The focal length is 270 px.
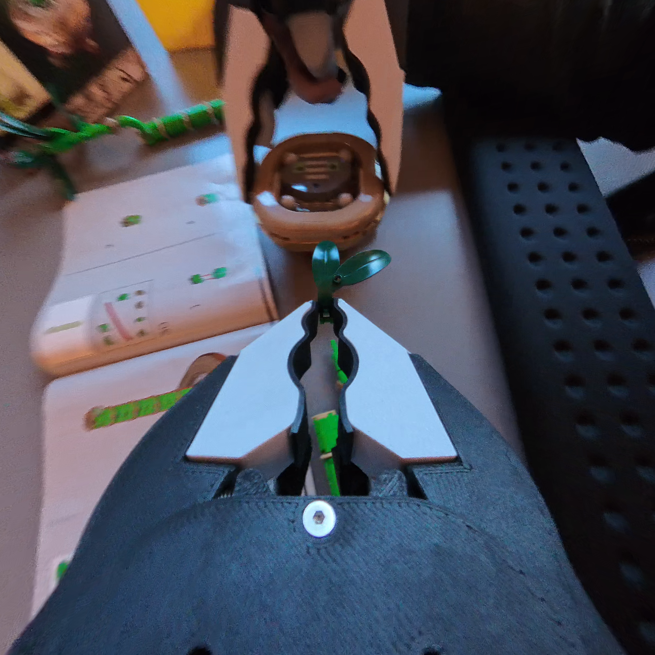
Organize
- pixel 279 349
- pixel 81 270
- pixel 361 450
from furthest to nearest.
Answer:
pixel 81 270, pixel 279 349, pixel 361 450

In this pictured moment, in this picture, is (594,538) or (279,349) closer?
(279,349)

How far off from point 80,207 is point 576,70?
442 mm

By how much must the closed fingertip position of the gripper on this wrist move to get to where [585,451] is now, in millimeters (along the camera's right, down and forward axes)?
(144, 83, 0)

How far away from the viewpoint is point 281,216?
0.592 ft

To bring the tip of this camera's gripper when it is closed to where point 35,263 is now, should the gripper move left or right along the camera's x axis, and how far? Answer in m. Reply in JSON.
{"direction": "left", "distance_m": 0.264}

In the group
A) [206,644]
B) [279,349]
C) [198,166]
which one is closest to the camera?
[206,644]

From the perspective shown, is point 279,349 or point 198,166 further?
point 198,166

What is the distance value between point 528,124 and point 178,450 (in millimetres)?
342

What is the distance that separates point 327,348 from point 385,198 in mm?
114

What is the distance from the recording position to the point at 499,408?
183mm

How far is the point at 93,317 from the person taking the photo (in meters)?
0.207

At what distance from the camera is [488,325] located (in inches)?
7.97

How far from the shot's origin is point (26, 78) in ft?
0.841

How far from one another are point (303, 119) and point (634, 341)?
33.8cm

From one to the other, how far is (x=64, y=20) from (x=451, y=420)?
46.4cm

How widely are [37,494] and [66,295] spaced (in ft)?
0.495

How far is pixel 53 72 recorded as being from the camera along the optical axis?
10.57 inches

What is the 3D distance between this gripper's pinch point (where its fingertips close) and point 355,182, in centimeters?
9.9

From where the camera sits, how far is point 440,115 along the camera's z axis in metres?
0.280

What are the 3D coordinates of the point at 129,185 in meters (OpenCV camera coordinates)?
(-0.199, -0.143, 0.276)

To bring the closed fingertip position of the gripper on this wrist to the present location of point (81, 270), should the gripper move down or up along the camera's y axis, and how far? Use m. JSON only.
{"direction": "up", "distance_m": 0.036}

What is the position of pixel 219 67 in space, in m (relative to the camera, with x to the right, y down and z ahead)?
(-0.066, -0.159, 0.168)

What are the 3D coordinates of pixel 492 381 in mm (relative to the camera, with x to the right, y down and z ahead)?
(113, 37, 189)

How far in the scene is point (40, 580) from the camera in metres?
0.166

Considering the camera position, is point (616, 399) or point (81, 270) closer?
point (616, 399)

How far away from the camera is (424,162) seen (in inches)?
10.24
